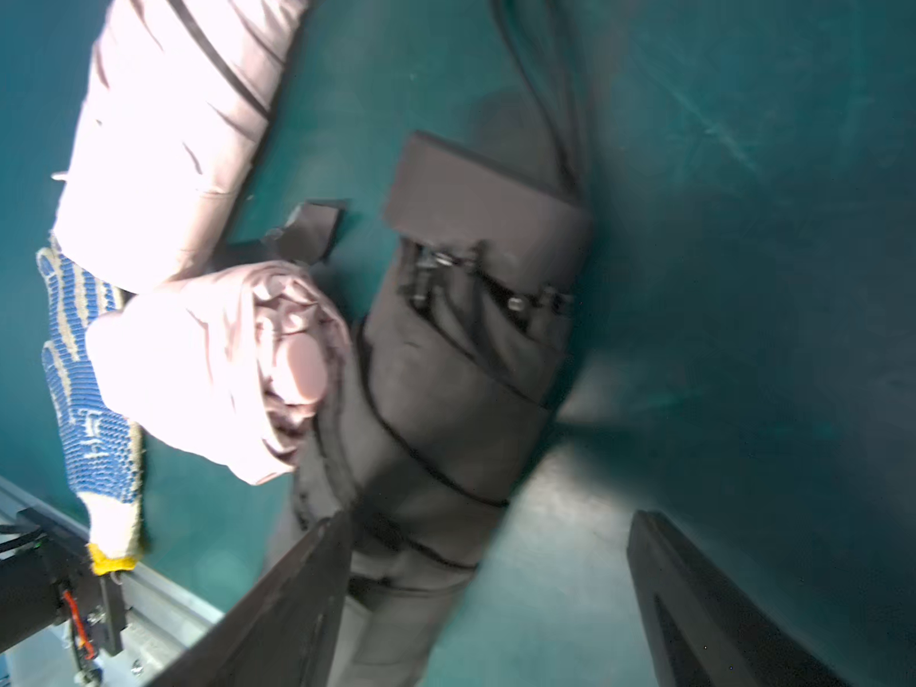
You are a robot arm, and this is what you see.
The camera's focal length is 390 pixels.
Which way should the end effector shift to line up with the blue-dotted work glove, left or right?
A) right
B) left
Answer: B
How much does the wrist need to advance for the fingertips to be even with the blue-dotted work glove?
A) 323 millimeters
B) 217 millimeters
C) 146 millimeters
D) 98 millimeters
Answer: C
